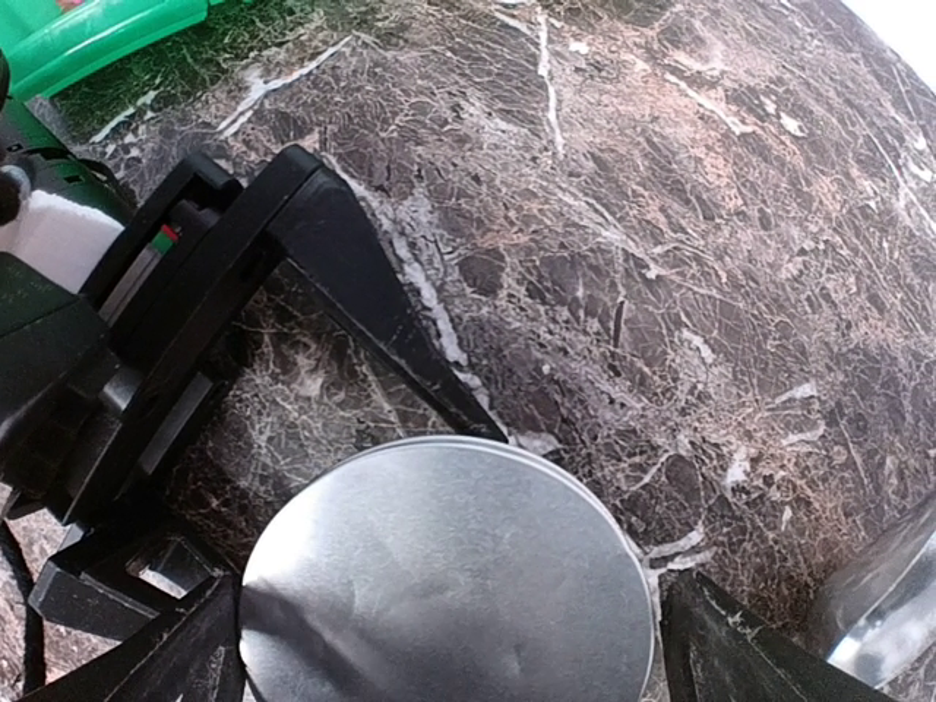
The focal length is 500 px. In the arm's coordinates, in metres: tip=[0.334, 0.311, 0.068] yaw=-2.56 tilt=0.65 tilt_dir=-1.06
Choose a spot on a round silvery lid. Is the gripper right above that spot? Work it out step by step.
Round silvery lid: at (449, 569)
Going straight down, the gripper lands at: (456, 606)
Error right in the image ≈ -0.002 m
Error up in the image ≈ 0.011 m
Image right, in the arm's axes = (cos(yaw), sin(yaw)) = (cos(-2.56), sin(-2.56)) = (-0.836, -0.549)
Image up, in the arm's axes = (-sin(yaw), cos(yaw)) = (0.549, -0.836)
Move = error right * image right + error up * image up = -0.002 * (-0.836, -0.549) + 0.011 * (0.549, -0.836) = (0.008, -0.008) m
Goal = tip + move = (0.334, 0.311) + (0.008, -0.008) = (0.342, 0.303) m
Length of the move = sqrt(0.008^2 + (-0.008)^2) = 0.011 m
Lined up (within 0.02 m)? 0.011 < 0.02, so yes
